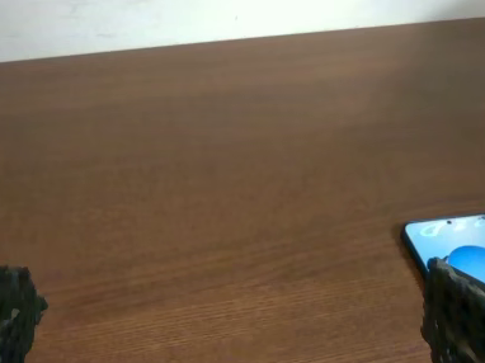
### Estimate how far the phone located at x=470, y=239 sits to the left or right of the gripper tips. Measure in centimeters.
Looks like 17.3 centimeters to the right.

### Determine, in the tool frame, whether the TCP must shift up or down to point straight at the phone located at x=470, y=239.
You'd move down.

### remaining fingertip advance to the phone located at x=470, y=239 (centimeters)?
The phone located at x=470, y=239: 16.6 centimeters.

